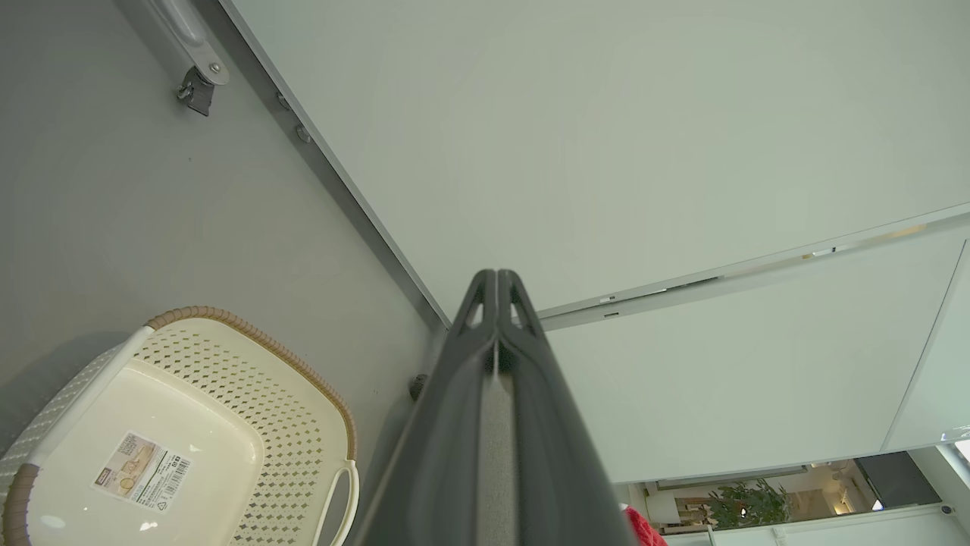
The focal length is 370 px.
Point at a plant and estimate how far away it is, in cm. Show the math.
Position in the image: (746, 506)
Endpoints: (710, 507), (786, 499)
Span in the image = sqrt((786 - 710)^2 + (507 - 499)^2) = 76 px
Actual span: about 70.4 cm
Distance = focal length * actual span / span in the image = 370 * 70.4 / 76 = 342.7 cm
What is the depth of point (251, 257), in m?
0.589
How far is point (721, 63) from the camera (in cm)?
56.3
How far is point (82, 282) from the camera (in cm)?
38.4
